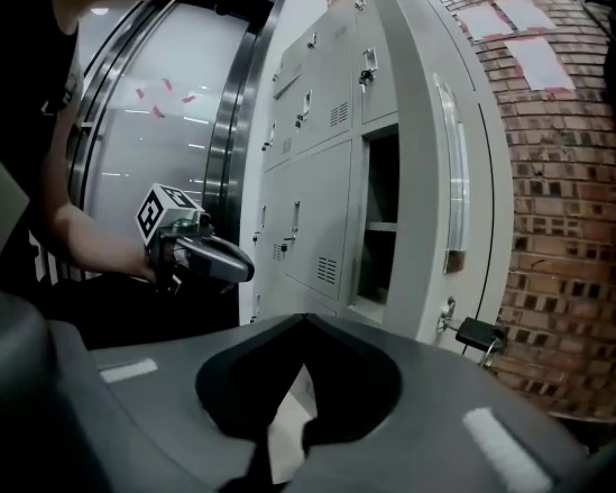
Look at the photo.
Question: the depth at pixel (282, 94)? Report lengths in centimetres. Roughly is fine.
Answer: Approximately 69 centimetres.

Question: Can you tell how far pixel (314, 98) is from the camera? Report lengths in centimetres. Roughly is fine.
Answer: It's 50 centimetres away.

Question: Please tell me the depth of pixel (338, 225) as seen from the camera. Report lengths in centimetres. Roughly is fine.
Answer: Somewhere near 44 centimetres.

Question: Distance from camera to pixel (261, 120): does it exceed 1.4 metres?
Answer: nope

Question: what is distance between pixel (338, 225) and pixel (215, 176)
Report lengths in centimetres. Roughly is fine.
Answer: 77 centimetres

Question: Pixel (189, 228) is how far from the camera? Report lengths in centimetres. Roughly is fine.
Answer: It's 21 centimetres away.

